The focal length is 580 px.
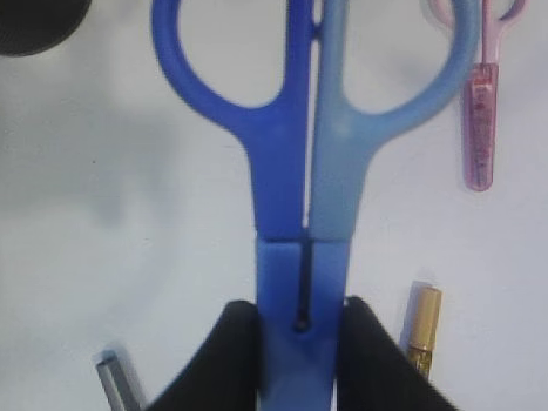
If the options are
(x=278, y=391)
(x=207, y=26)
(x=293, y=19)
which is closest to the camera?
(x=293, y=19)

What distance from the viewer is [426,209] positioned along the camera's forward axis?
31.9cm

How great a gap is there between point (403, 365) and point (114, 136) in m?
0.241

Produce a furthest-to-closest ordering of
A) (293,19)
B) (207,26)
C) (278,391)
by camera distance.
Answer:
(207,26), (278,391), (293,19)

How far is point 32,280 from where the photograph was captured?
303 mm

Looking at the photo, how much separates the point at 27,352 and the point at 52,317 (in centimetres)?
2.2

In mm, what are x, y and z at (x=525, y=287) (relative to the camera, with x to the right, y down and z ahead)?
(142, 46, 328)

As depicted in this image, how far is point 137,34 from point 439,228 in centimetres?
19.2

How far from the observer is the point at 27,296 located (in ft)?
0.996

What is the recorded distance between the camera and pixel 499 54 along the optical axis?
1.032 ft

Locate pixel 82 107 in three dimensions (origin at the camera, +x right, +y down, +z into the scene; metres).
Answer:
(-0.098, -0.050, 0.299)

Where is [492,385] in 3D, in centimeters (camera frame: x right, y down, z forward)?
(12.4, 10.2, 33.1)

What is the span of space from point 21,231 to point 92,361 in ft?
0.250

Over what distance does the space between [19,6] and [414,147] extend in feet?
0.665

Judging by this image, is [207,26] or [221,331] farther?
[207,26]

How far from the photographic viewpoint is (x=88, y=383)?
310 mm

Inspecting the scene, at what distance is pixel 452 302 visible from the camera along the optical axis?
32.4 centimetres

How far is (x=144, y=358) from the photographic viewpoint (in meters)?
0.311

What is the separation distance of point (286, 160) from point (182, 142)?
0.695ft

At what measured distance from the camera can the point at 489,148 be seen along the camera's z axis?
315 mm

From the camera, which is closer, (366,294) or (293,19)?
(293,19)

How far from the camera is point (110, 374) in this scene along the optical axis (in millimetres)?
301

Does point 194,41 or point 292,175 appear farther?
point 194,41
